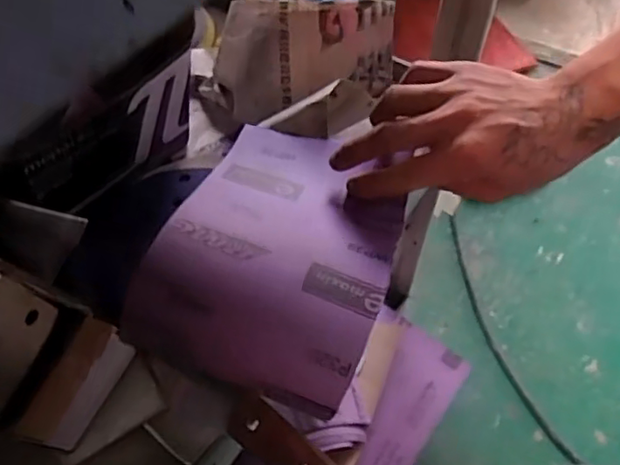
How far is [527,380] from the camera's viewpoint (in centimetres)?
90.9

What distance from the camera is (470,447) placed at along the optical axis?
84.7 cm

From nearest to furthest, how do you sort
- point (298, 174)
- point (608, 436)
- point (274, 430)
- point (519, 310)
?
point (274, 430) → point (298, 174) → point (608, 436) → point (519, 310)

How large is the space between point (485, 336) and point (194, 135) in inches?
23.75

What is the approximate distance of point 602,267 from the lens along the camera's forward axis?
1031mm

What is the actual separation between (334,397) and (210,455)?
0.298ft

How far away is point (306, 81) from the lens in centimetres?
52.2

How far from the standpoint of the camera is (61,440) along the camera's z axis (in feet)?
1.215

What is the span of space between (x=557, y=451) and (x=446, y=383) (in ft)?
0.726

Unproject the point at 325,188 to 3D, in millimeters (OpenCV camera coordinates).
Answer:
(11, -32, 439)

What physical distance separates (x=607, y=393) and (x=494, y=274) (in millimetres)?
245

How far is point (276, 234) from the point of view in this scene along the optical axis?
0.392 meters

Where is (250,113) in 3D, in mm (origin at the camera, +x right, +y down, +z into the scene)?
(-53, -105, 535)

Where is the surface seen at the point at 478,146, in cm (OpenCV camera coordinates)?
(10.3, -5.2, 37.0)

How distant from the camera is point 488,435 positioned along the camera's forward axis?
860mm

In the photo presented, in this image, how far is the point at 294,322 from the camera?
14.08 inches

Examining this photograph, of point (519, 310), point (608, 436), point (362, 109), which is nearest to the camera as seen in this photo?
point (362, 109)

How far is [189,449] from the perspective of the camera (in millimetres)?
377

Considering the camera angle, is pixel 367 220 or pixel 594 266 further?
pixel 594 266

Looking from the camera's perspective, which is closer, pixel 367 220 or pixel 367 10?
pixel 367 220

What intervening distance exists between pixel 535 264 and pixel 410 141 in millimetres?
724

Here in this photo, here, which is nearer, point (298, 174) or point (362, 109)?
point (298, 174)

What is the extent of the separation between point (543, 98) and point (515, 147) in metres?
0.040
